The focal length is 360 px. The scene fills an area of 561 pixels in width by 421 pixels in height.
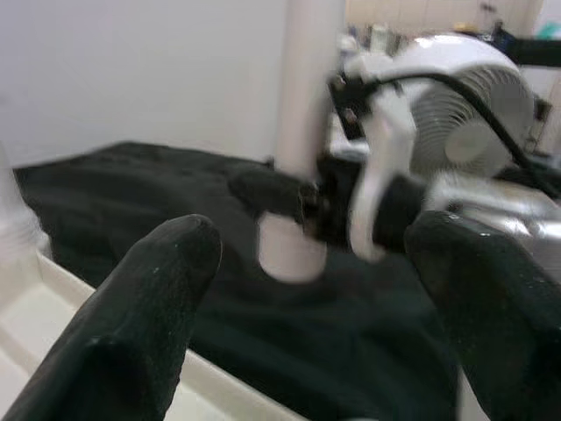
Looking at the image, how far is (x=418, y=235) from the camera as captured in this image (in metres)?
0.095

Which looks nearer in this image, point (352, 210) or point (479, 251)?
point (479, 251)

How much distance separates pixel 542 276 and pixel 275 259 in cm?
21.6

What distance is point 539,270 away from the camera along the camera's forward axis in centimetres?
6.5

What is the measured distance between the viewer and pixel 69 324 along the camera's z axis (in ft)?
0.197

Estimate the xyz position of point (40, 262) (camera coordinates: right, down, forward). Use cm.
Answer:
(-19.1, 4.1, 27.6)

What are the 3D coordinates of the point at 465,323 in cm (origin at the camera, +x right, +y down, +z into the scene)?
(3.9, 2.4, 7.5)

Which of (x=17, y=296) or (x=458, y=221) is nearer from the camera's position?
(x=458, y=221)

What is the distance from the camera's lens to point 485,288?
6.9cm

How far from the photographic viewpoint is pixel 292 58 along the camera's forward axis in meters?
0.219

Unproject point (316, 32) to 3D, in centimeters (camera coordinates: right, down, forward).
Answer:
(1.8, -10.5, 20.8)

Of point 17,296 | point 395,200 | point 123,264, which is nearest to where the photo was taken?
point 123,264

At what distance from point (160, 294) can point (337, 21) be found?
0.200m

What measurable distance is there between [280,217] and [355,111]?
0.090 m

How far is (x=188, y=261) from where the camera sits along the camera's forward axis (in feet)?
0.249

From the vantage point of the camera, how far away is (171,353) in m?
0.067

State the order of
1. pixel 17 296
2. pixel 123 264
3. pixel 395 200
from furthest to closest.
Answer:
1. pixel 17 296
2. pixel 395 200
3. pixel 123 264

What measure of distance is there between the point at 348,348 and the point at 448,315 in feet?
0.568

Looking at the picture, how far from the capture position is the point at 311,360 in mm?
228

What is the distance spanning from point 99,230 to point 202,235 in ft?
1.011

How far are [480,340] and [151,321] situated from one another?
6.3 centimetres

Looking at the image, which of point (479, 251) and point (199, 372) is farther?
point (199, 372)

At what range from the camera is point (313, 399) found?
0.669ft
